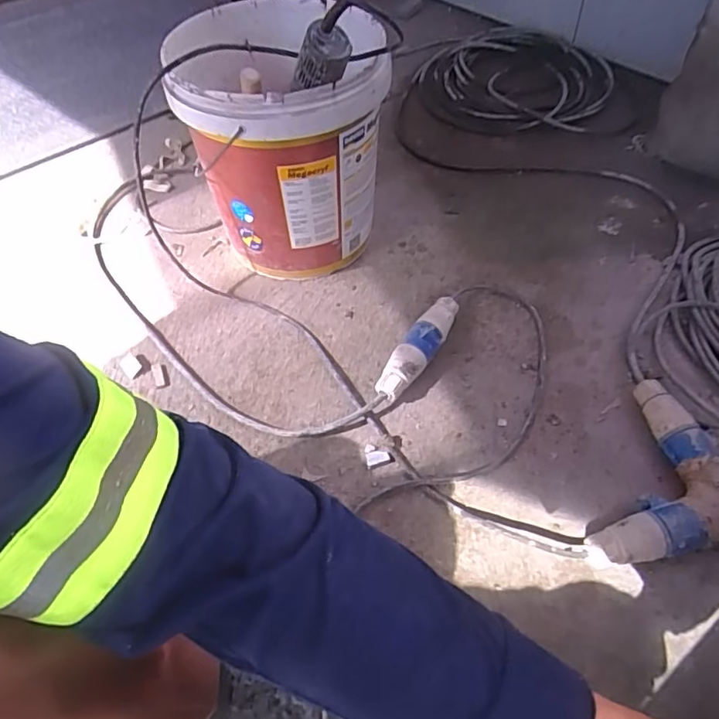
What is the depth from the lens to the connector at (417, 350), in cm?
77.3
